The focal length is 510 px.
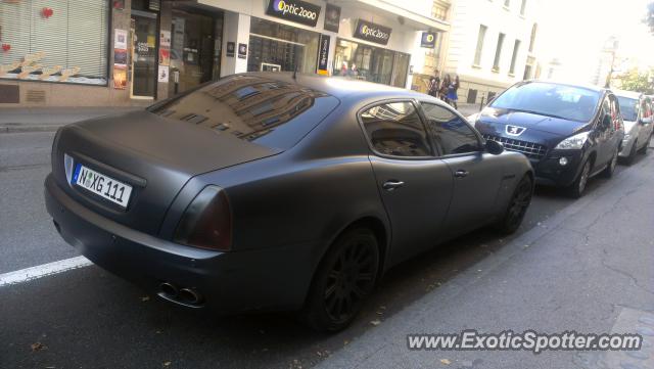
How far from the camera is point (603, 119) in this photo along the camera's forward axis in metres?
8.35

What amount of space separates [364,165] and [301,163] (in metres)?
0.52

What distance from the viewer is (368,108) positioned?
3.47 metres

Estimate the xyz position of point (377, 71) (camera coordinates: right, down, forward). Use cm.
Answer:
(226, -506, 2295)

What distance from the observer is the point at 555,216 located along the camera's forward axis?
6.77 m

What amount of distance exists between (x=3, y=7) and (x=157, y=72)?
4.17 m

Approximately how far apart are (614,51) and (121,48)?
3148 centimetres

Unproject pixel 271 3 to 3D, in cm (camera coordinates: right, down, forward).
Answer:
(-177, -574, 1633)

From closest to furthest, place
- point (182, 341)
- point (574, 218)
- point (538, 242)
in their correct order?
point (182, 341) < point (538, 242) < point (574, 218)

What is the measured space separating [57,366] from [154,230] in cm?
88

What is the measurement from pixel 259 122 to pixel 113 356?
1541mm

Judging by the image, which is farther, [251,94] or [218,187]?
[251,94]

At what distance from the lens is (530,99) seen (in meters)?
8.57

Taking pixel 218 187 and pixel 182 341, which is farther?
pixel 182 341

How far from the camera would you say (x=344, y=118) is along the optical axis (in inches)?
127

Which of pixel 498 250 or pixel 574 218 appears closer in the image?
pixel 498 250

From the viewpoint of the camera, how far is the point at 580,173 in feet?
25.2

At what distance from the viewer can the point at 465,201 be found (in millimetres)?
4355

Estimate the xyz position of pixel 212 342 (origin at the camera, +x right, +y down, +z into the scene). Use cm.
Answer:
(-67, 93, 302)

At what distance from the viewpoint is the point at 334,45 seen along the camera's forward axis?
1992 cm

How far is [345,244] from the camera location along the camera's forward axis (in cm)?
306

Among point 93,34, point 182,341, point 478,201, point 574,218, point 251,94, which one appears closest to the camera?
point 182,341

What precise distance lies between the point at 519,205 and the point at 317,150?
3.46 meters
